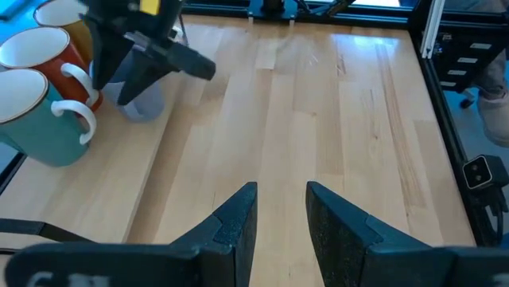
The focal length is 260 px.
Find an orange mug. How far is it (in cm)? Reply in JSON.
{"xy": [40, 49], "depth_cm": 36.7}
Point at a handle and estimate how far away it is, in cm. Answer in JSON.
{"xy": [71, 71], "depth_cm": 36.5}
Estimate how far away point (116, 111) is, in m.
0.46
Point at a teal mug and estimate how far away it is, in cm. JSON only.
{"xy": [43, 131], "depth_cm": 32.7}
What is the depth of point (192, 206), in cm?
40.8
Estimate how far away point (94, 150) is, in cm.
41.3
